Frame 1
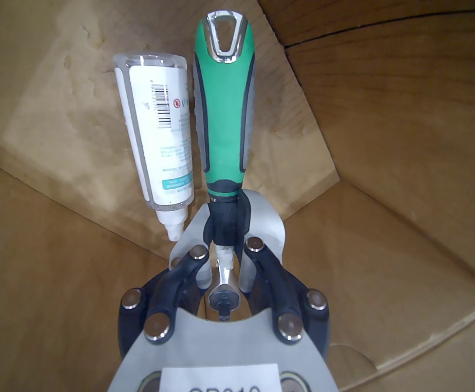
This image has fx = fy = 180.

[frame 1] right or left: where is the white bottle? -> Left
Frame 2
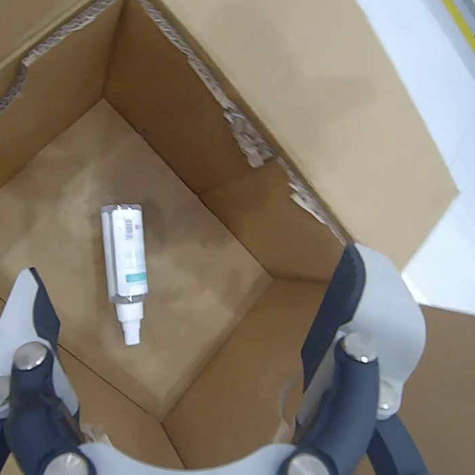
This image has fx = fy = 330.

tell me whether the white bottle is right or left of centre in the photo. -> Left
